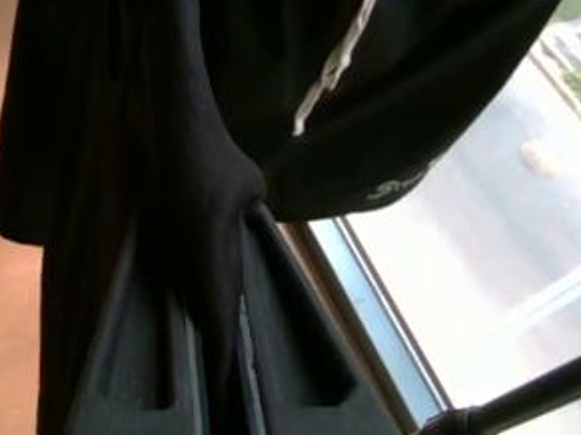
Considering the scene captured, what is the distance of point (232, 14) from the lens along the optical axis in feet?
1.514

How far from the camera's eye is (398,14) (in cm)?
49.8

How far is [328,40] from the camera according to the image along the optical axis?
486 millimetres

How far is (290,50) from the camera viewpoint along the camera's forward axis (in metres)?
0.489

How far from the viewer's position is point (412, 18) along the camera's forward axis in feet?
1.668

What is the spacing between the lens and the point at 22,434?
112.1 centimetres
